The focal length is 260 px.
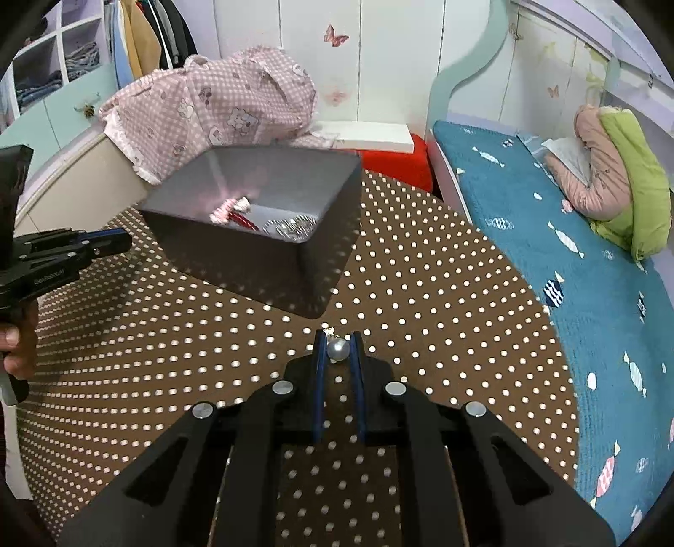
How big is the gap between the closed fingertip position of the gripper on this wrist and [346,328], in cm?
2.9

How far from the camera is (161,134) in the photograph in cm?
60.2

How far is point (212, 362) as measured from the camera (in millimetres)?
144

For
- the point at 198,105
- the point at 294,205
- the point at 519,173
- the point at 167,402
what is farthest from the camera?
the point at 519,173

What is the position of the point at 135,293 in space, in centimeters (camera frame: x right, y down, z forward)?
(-17.8, 1.7, 17.9)

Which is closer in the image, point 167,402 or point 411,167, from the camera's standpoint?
point 167,402

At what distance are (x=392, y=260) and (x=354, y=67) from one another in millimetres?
1310

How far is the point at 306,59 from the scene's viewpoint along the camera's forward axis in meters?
0.981

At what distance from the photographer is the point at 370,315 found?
0.163 metres

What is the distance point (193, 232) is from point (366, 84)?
1353 millimetres

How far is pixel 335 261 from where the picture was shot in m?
0.163

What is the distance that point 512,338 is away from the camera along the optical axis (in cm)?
14.5

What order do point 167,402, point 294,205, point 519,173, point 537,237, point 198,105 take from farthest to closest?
point 519,173 → point 537,237 → point 198,105 → point 294,205 → point 167,402

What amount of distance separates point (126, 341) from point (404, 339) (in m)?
0.207

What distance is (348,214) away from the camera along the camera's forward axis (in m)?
0.161

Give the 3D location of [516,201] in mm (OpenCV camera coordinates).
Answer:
(614, -248, 707)

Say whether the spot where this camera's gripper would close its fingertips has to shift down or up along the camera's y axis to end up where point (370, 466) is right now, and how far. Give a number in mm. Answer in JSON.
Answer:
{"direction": "down", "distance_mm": 62}

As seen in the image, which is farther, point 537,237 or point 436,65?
point 436,65

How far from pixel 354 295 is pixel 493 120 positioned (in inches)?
58.92

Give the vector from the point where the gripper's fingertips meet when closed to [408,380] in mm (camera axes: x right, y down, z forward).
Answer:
(40, 24, 6)

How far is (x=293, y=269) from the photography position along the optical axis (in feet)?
0.412

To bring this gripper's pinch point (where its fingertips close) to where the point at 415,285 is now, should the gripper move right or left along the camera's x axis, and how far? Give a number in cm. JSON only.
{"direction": "right", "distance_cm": 5.4}

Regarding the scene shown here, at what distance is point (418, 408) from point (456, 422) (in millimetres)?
13

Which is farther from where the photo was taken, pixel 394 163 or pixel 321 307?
pixel 394 163

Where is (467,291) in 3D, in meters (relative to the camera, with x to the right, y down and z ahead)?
(0.094, 0.012, 0.171)

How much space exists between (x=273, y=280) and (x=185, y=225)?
0.063 metres

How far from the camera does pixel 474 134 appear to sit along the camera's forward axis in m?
1.046
